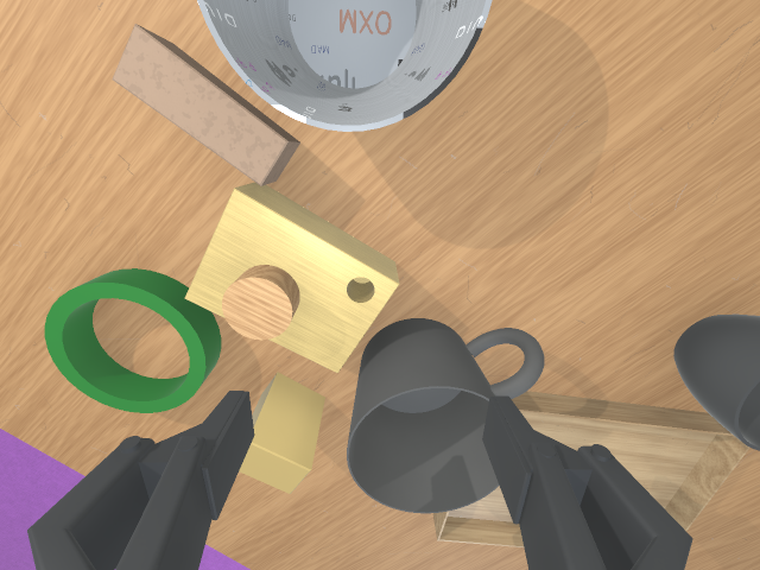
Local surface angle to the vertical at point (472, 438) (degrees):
3 deg
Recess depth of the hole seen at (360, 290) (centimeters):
2.9 cm
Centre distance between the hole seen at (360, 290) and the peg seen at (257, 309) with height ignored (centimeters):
5.0 cm
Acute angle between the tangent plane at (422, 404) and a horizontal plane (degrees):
0 deg
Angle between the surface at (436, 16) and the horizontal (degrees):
66 deg
